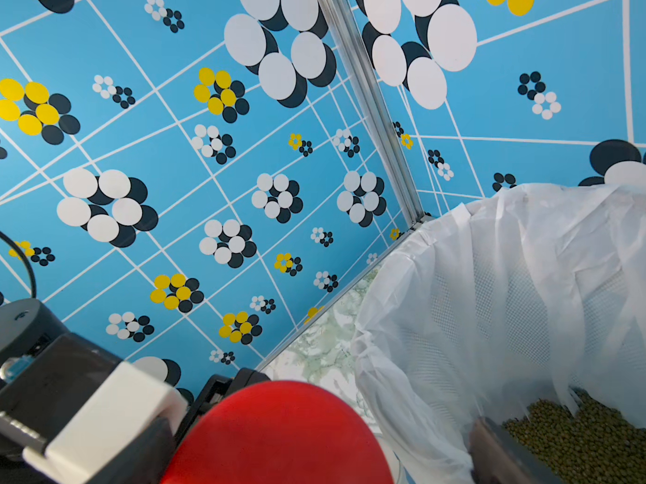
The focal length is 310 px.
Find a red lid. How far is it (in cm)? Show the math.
Position in the image: (278, 472)
Endpoints: (171, 462), (386, 462)
Apparent size = 386 - 171 = 215 px
Actual size ≈ 5.9 cm
Depth = focal length × actual size / apparent size = 310 × 5.9 / 215 = 8.5 cm
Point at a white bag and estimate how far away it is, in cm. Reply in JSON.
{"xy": [558, 288], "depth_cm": 29.5}
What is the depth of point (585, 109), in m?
0.411
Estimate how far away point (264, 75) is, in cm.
60.1
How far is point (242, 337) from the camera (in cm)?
74.0
